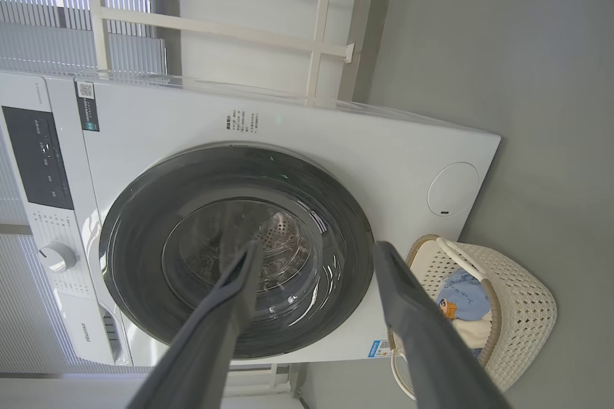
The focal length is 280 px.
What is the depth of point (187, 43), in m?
1.091
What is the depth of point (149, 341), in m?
0.577
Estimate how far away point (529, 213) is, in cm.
44.2
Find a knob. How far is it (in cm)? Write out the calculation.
Pixel: (56, 256)
Edge pixels: (48, 243), (65, 270)
Apparent size = sqrt((65 - 48)**2 + (270 - 243)**2) = 32 px
True size ~ 5.4 cm
Distance from the camera = focal length * true size / apparent size = 280 * 5.4 / 32 = 47.2 cm
